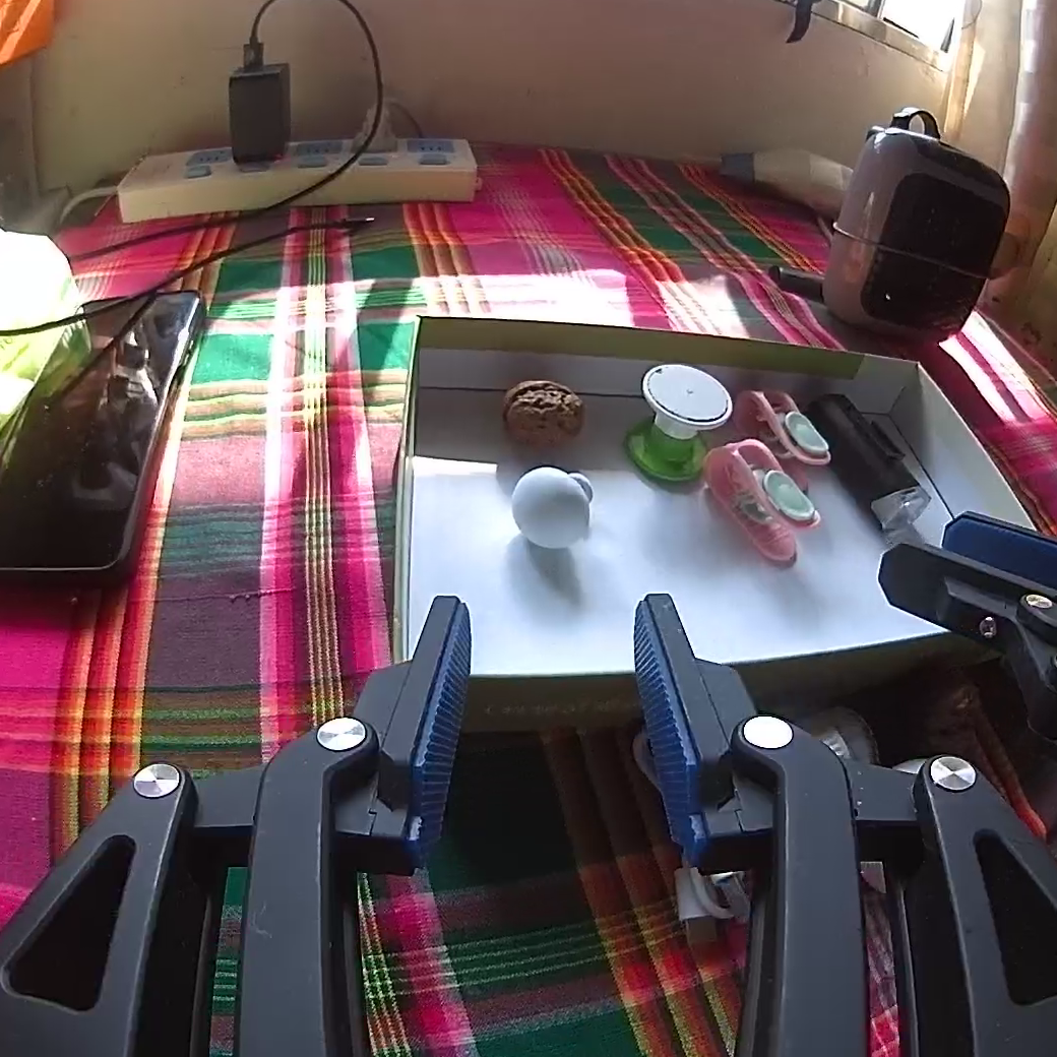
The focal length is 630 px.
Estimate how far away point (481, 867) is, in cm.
13.0
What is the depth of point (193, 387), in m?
0.232
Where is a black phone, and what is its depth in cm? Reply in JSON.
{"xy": [89, 435], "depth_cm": 19.7}
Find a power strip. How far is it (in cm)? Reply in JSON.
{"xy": [298, 176], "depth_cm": 36.0}
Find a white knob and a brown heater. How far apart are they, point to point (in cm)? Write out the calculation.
White knob: at (552, 506), depth: about 19.3 cm
Brown heater: at (918, 232), depth: about 30.8 cm
Offset in the image plane: about 26.2 cm
Depth offset = 30.8 - 19.3 = 11.5 cm
Total distance = sqrt(offset in the image plane^2 + depth offset^2) = sqrt(26.2^2 + 11.5^2) = 28.6 cm
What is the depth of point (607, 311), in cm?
32.0
